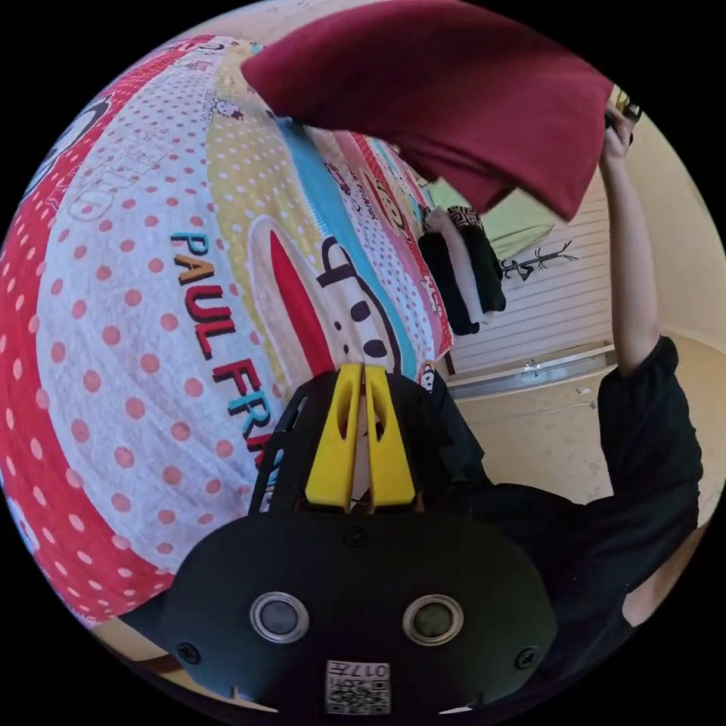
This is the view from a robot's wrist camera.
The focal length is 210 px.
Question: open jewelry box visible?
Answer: no

Question: depth of point (203,450)
(Unit: cm) No need to be exact.
Answer: 7 centimeters

Question: does the slatted white wall panel exceed 320 centimeters in distance from the camera
It may not be in the frame, in which case answer 'not visible'.
Answer: no

